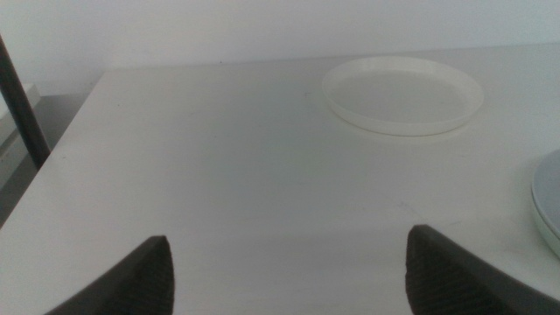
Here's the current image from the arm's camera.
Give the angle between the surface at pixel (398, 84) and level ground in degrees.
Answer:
1°
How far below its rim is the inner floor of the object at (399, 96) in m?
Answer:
0.013 meters
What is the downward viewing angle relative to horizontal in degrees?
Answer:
35°
